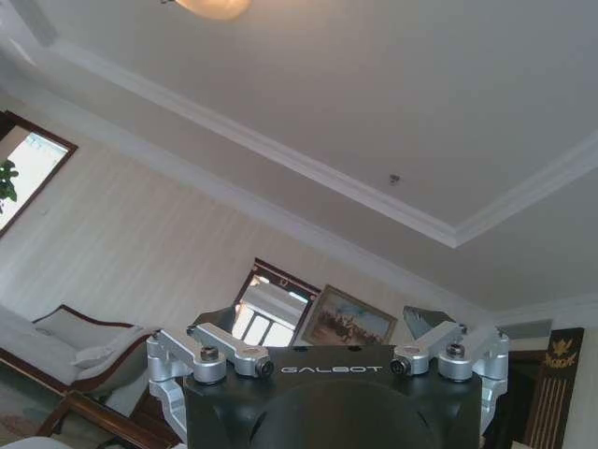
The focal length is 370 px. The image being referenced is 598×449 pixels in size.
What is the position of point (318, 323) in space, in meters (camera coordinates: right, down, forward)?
(0.170, 0.934, 3.669)

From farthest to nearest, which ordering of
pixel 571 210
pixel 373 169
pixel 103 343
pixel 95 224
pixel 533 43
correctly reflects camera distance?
pixel 95 224 → pixel 103 343 → pixel 373 169 → pixel 571 210 → pixel 533 43

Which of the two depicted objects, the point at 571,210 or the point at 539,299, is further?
the point at 539,299

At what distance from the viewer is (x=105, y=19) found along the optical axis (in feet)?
8.685

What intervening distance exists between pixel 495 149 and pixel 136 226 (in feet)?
10.913

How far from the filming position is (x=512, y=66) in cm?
161.0

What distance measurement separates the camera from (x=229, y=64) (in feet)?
8.082

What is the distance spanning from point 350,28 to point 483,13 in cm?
60.7

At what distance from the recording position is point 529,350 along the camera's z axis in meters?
3.145

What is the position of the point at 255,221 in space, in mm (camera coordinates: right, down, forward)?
(-489, -87, 3969)

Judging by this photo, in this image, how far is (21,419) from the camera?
2417mm

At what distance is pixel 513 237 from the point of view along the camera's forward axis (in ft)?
8.365

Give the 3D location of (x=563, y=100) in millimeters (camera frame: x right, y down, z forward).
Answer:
(1182, -579, 1645)

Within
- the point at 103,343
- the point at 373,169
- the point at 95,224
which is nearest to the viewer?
the point at 373,169

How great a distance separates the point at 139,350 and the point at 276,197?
6.097ft

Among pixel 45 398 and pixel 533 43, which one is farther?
pixel 45 398

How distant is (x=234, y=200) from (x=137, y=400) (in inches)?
82.33

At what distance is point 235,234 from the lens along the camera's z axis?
389.8cm

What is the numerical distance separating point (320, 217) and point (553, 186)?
2.116m

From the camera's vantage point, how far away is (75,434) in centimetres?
267.6

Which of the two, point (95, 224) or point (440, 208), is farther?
point (95, 224)

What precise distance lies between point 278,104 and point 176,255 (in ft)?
6.478

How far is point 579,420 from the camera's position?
237.1 centimetres
